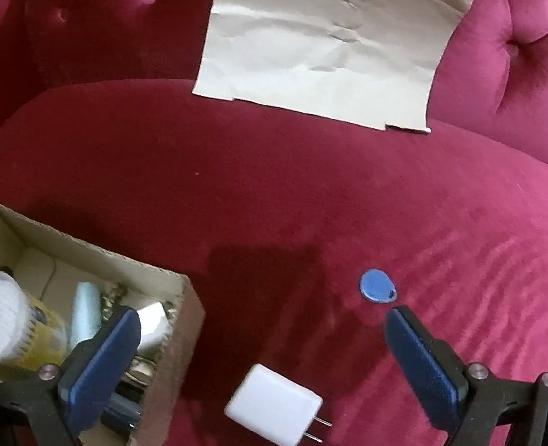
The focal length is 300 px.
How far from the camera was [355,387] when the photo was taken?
0.629ft

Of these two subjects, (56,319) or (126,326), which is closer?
(126,326)

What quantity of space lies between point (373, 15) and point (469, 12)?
0.140m

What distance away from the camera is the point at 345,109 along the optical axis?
1.126 ft

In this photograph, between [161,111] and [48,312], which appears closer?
[48,312]

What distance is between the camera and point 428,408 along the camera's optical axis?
2.67 inches

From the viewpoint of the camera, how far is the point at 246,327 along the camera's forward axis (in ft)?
0.697

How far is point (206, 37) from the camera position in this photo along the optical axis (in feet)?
1.146

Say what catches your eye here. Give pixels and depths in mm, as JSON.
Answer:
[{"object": "cardboard box", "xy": [174, 351], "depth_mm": 154}, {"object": "white charger", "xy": [273, 404], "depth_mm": 164}, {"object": "blue tag", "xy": [378, 286], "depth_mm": 229}, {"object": "red sofa seat", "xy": [319, 186], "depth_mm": 284}]

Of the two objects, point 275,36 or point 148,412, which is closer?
point 148,412

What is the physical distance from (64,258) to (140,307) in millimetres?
83

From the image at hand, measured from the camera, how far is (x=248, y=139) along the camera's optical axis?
0.314m

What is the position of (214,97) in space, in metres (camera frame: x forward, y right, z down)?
(0.354, -0.076, -0.160)

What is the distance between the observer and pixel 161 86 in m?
0.378

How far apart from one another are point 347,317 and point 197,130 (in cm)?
24.9

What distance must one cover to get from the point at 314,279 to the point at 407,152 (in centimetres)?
19.6

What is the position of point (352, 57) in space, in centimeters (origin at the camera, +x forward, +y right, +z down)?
(33.4, 10.3, -21.2)

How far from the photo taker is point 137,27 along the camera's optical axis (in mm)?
344
